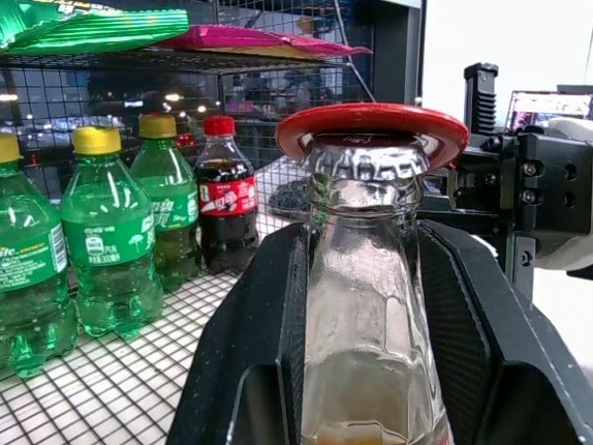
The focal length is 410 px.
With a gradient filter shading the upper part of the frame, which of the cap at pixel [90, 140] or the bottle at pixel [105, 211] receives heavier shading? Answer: the cap
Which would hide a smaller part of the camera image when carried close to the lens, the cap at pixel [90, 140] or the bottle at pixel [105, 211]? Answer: the cap
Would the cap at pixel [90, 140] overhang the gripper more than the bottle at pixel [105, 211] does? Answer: no
